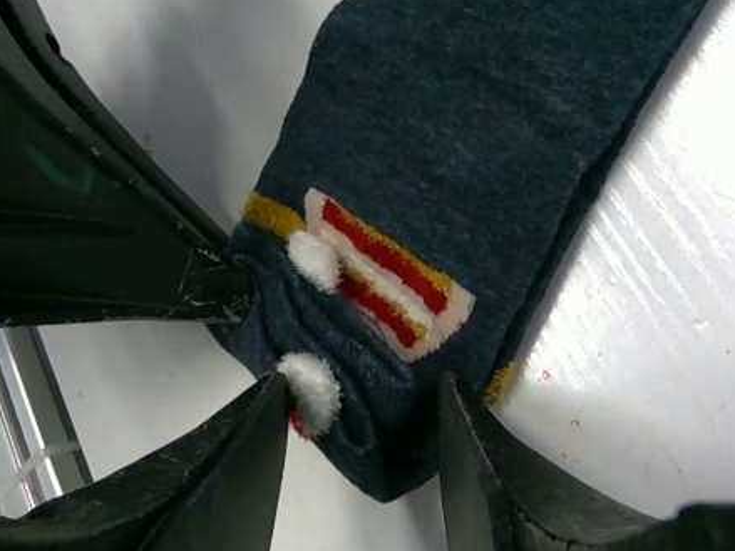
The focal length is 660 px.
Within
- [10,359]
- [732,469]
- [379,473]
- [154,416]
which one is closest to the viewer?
[732,469]

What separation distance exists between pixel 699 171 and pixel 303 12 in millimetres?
114

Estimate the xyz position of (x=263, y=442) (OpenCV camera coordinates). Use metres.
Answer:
(-0.019, 0.031, 0.121)

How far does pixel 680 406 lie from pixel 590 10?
8.2 cm

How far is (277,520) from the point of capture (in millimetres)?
181

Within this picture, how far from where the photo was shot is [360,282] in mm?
160

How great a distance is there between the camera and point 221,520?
9.2 cm

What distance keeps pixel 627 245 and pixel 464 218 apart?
0.035 meters

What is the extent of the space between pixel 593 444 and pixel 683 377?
0.076 ft

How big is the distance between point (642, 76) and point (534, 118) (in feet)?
0.072

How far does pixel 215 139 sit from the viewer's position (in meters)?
0.203

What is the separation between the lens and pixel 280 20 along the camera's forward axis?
19.2 centimetres

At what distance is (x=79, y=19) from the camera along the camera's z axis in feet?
0.804

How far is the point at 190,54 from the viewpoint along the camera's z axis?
0.694 ft

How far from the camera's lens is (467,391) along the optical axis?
0.435 ft

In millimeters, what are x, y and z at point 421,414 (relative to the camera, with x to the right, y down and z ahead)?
(12, 32, 147)

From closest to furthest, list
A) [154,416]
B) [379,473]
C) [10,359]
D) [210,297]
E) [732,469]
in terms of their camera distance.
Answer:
[732,469], [379,473], [210,297], [154,416], [10,359]

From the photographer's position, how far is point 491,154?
0.145 meters

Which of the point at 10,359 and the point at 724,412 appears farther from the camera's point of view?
the point at 10,359

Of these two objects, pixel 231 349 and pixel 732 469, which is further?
pixel 231 349

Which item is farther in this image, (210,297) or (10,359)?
(10,359)

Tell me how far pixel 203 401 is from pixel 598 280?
122mm

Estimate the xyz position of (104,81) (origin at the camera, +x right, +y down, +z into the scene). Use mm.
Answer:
(-92, -68, 234)
